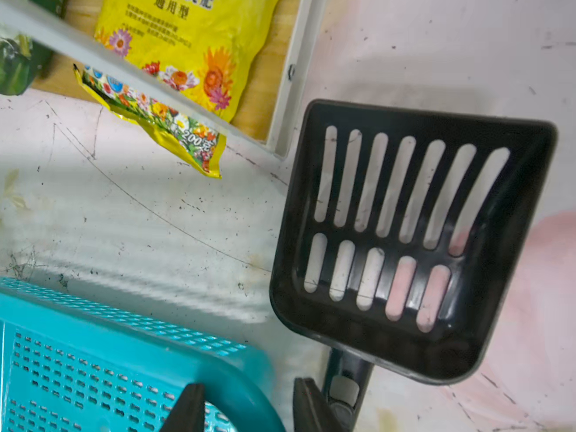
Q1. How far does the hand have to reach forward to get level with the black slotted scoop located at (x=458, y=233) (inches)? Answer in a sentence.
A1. The along-axis distance from the fingertips to the black slotted scoop located at (x=458, y=233) works out to 2.8 in.

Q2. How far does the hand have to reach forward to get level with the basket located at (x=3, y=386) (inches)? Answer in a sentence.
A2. The along-axis distance from the fingertips to the basket located at (x=3, y=386) works out to 4.8 in.

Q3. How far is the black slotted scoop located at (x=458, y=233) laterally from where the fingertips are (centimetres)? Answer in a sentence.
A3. The horizontal offset in the image from the tool tip to the black slotted scoop located at (x=458, y=233) is 10.6 cm to the right.

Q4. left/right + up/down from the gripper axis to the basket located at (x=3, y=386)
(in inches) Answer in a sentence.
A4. To line the gripper up with the basket located at (x=3, y=386) in its own frame, it should move 9.1 in to the left and 6.4 in down.

